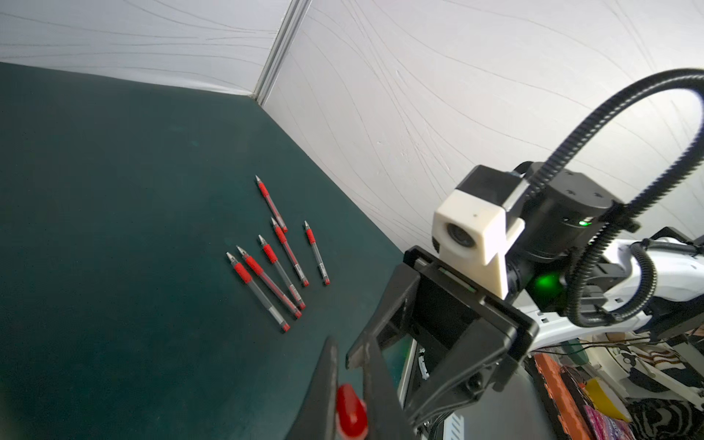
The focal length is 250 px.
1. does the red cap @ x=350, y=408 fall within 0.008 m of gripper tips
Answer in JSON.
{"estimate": false}
